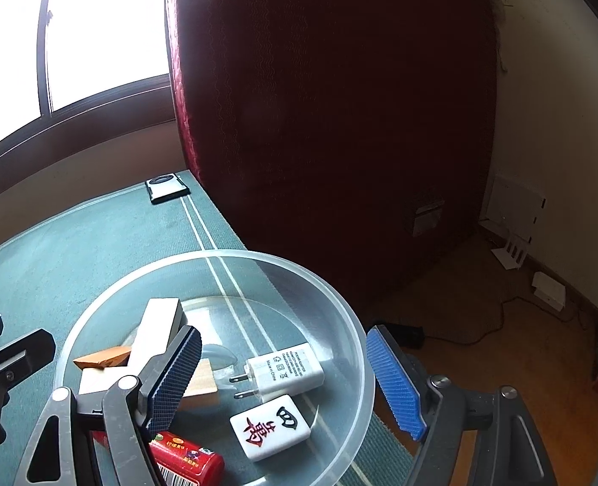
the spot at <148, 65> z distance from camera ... 63.3 centimetres
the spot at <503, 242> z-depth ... 143.1 centimetres
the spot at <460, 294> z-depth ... 113.7 centimetres
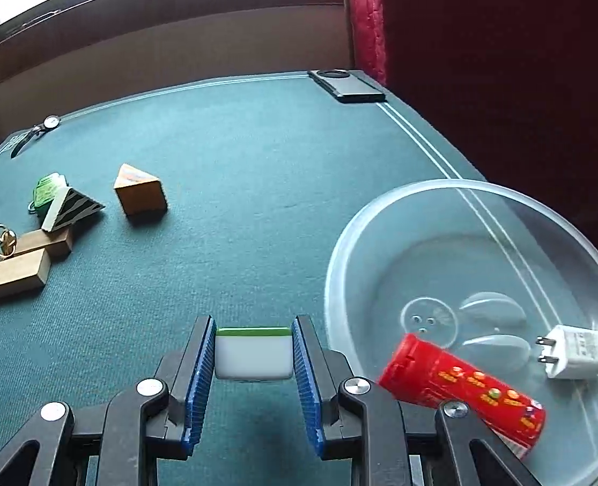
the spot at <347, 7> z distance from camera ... 55.8 centimetres
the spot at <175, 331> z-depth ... 18.2 centimetres
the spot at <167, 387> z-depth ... 7.4 centimetres
